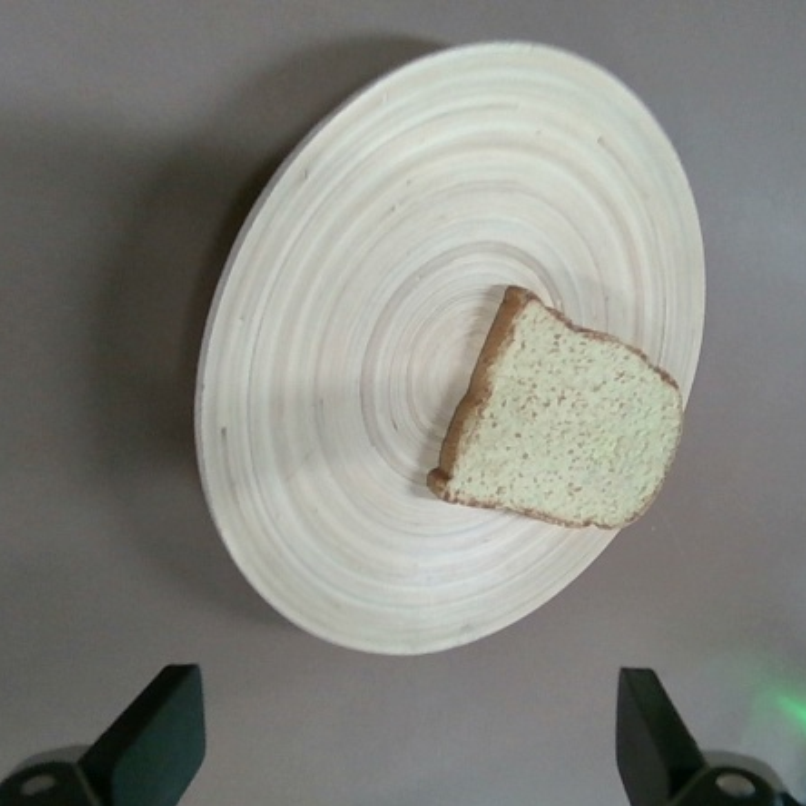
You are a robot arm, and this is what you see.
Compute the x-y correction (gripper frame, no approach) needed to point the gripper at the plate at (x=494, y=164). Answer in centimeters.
2.9 to the right / 17.7 up
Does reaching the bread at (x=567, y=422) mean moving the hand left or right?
right
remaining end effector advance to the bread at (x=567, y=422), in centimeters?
23.6
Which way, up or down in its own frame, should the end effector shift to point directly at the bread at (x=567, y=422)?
up
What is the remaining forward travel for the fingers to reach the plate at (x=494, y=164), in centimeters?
17.7
